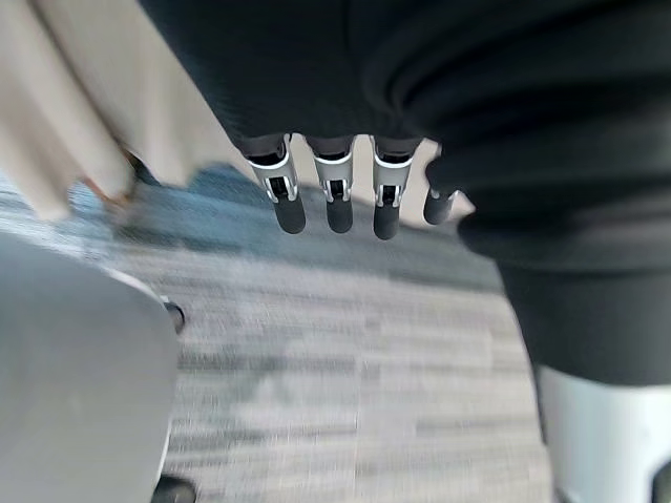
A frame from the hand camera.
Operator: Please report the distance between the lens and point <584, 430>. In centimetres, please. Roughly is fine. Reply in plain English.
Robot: The distance from the camera to point <584, 430> is 6 centimetres.
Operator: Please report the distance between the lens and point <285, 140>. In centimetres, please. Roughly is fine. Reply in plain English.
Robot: Point <285, 140> has a depth from the camera of 11 centimetres.
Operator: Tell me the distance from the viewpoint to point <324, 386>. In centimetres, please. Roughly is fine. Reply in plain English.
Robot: From the lens, point <324, 386> is about 61 centimetres away.
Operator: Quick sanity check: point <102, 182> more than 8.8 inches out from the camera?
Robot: yes
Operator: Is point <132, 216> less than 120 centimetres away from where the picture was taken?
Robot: yes
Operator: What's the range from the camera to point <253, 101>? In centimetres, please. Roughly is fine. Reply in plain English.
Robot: Relative to the camera, point <253, 101> sits at a depth of 8 centimetres.
